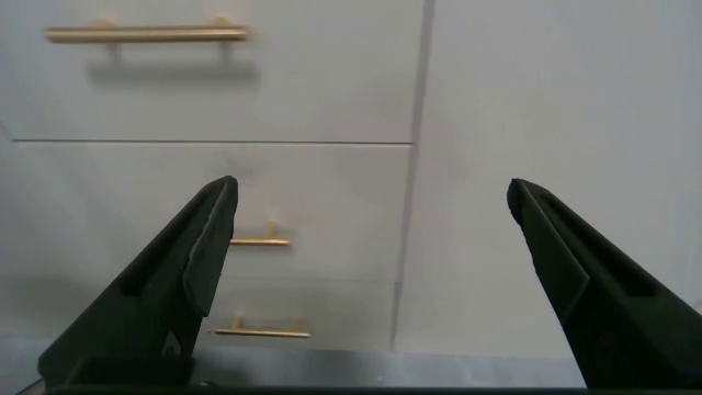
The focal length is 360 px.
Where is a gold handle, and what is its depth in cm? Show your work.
Position in the image: (103, 33)
Opposite edges: (45, 32), (247, 28)
Size in the image = √((247 − 45)² + (32 − 28)²) = 202 px
True size ≈ 13.7 cm
Distance from the camera = focal length × true size / size in the image = 360 × 13.7 / 202 = 24.4 cm
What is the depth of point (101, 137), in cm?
33.1
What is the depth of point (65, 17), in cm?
25.3
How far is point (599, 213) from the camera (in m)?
0.390
